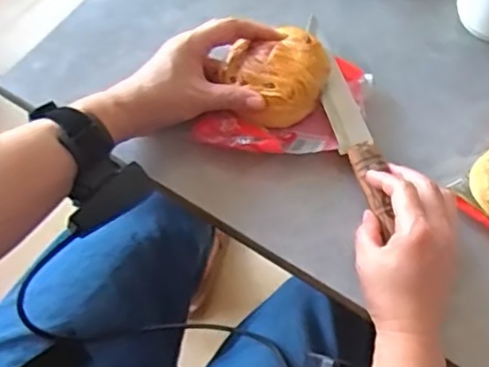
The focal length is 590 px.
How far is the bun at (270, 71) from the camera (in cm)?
51.3
